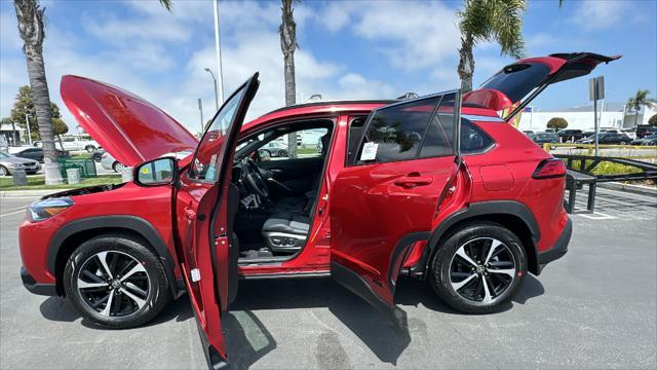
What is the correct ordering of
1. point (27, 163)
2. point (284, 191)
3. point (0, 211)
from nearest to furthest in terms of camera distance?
1. point (284, 191)
2. point (0, 211)
3. point (27, 163)

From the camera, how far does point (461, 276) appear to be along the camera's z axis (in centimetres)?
278

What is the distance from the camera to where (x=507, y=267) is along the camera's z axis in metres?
2.76

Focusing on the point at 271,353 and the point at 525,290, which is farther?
the point at 525,290

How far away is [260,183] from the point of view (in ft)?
12.2

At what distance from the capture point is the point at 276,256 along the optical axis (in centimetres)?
286

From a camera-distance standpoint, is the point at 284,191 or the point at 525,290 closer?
the point at 525,290

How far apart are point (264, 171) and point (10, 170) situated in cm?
1676

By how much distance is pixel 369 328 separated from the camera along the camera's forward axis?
2.62 m

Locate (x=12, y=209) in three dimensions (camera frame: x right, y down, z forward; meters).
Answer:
(-6.99, 0.53, 7.45)

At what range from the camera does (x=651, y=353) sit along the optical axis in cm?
230

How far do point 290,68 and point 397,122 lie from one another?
28.5ft

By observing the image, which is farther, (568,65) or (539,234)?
(568,65)

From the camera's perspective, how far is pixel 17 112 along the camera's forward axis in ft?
163

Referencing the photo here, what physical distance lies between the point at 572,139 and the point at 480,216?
47946 mm

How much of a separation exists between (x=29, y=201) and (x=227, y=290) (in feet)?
30.7

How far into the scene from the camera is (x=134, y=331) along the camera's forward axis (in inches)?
104

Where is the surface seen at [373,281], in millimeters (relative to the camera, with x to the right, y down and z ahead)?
(296, 636, 2229)

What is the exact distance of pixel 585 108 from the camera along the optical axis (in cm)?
7162

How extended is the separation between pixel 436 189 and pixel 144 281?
7.51 feet

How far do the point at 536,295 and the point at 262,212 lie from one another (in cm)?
272

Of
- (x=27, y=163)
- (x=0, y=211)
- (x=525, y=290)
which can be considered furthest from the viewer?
(x=27, y=163)

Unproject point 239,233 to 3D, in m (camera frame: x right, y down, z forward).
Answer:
(-0.82, 0.45, 3.11)
